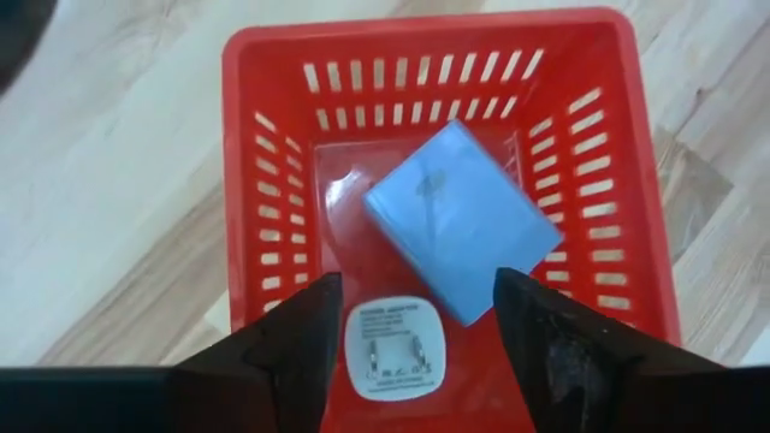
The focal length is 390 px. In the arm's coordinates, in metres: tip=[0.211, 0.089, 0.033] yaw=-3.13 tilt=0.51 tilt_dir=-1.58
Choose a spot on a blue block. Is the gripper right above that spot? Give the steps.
Blue block: pixel (458, 225)
Going straight down, the gripper lands at: (419, 288)
Offset right in the picture ≈ 0.013 m
Offset up in the picture ≈ 0.020 m
Picture right, in the arm's axes = (cos(yaw), sin(yaw)) = (cos(-3.13), sin(-3.13)) = (-1.000, -0.012)
Picture up, in the arm's axes = (-sin(yaw), cos(yaw)) = (0.012, -1.000)
Move = offset right × picture right + offset up × picture up = 0.013 × (-1.000, -0.012) + 0.020 × (0.012, -1.000) = (-0.013, -0.020) m
Target = tip + move = (0.211, 0.089) + (-0.013, -0.020) = (0.198, 0.069) m
Length of the move = √((-0.013)² + (-0.020)²) = 0.024 m
Lined up (within 0.02 m)? 0.024 ≥ 0.02, so no
